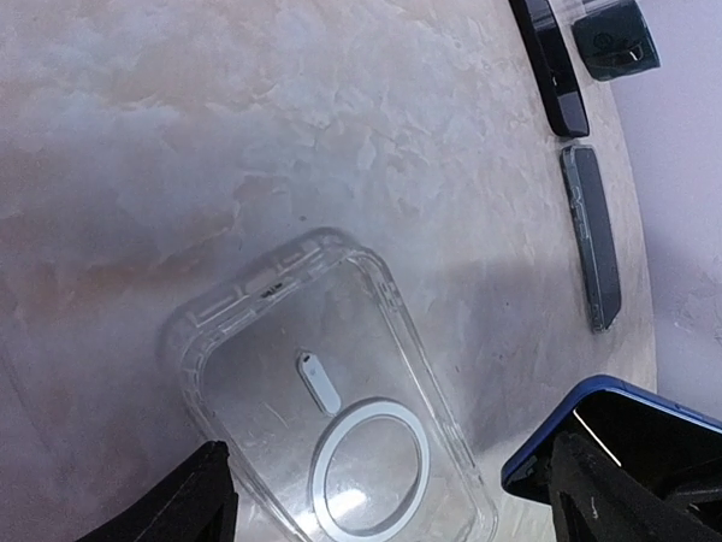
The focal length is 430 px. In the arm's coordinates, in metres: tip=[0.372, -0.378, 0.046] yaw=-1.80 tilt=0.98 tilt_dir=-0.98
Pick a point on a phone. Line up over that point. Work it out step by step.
Phone: at (581, 174)
Going straight down, the gripper lands at: (304, 439)
Gap right in the picture ~ 0.232 m
Gap up in the picture ~ 0.146 m
Picture right, in the arm's axes = (cos(yaw), sin(yaw)) = (cos(-1.80), sin(-1.80)) = (-0.227, -0.974)
Picture up, in the arm's axes = (-sin(yaw), cos(yaw)) = (0.974, -0.227)
Move = gap right * picture right + gap up * picture up = 0.232 * (-0.227, -0.974) + 0.146 * (0.974, -0.227) = (0.090, -0.259) m
Target = tip + move = (0.372, -0.378) + (0.090, -0.259) = (0.462, -0.637) m
Distance to move = sqrt(0.090**2 + (-0.259)**2) = 0.274 m
Lined up before moving (within 0.02 m)? 0.274 >= 0.02, so no
